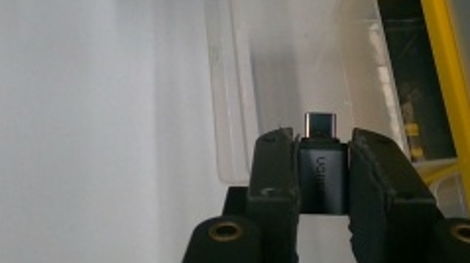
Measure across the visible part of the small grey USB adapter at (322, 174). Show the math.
True size ≈ 2.3 cm
Edge pixels: (322, 112), (322, 212)
Size in pixels = 212 - 112 = 100 px
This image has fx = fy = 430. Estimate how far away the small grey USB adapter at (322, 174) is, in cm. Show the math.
Depth = focal length × true size / size in pixels = 430 × 2.3 / 100 = 9.9 cm
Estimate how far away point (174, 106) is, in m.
0.284
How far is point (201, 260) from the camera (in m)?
0.061
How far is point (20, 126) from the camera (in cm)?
27.1
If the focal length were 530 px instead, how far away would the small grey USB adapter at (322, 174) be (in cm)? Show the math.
Depth = focal length × true size / size in pixels = 530 × 2.3 / 100 = 12.2 cm
